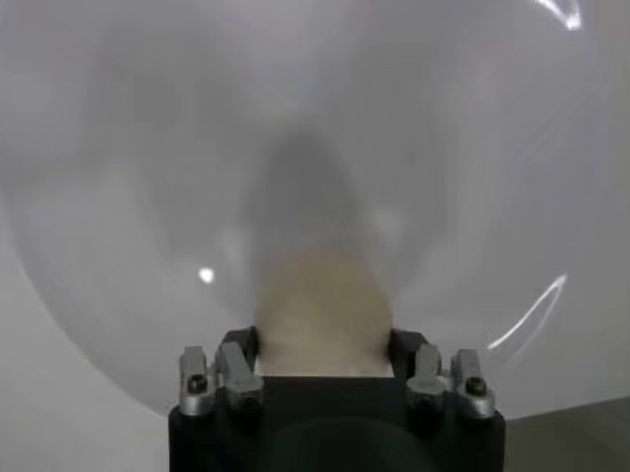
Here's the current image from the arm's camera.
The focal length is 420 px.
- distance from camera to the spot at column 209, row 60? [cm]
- 23.1 cm
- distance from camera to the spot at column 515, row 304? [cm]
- 27.6 cm
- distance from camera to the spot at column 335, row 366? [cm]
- 20.6 cm
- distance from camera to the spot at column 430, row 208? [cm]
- 26.3 cm
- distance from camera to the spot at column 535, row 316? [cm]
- 27.8 cm
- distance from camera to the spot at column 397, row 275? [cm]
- 26.5 cm
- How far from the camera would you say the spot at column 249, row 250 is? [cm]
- 24.9 cm
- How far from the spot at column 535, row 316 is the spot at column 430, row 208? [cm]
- 10.2 cm
